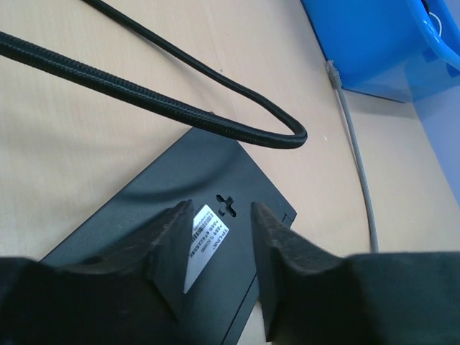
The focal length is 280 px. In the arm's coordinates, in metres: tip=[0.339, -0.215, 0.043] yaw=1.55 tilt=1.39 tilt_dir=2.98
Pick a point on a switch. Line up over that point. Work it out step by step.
Switch: pixel (223, 169)
Going straight down, the gripper lands at: (204, 215)
Offset right in the image ≈ 0.012 m
Offset up in the image ≈ 0.033 m
Image right, in the arm's axes = (cos(yaw), sin(yaw)) = (cos(1.55), sin(1.55)) = (0.021, 1.000)
Image up, in the arm's axes = (-sin(yaw), cos(yaw)) = (-1.000, 0.021)
Move = offset right × image right + offset up × image up = 0.012 × (0.021, 1.000) + 0.033 × (-1.000, 0.021) = (-0.033, 0.013) m
Target = tip + move = (0.339, -0.215) + (-0.033, 0.013) = (0.306, -0.202) m
Length of the move = √((-0.033)² + 0.013²) = 0.035 m
Already lined up (within 0.02 m)? 0.035 ≥ 0.02, so no
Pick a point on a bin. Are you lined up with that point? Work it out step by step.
Bin: pixel (374, 43)
Going straight down, the gripper lands at: (204, 215)
Offset right in the image ≈ 0.205 m
Offset up in the image ≈ 0.249 m
Image right, in the arm's axes = (cos(yaw), sin(yaw)) = (cos(1.55), sin(1.55)) = (0.021, 1.000)
Image up, in the arm's axes = (-sin(yaw), cos(yaw)) = (-1.000, 0.021)
Move = offset right × image right + offset up × image up = 0.205 × (0.021, 1.000) + 0.249 × (-1.000, 0.021) = (-0.245, 0.210) m
Target = tip + move = (0.339, -0.215) + (-0.245, 0.210) = (0.094, -0.005) m
Length of the move = √((-0.245)² + 0.210²) = 0.323 m
Lined up (within 0.02 m)? 0.323 ≥ 0.02, so no
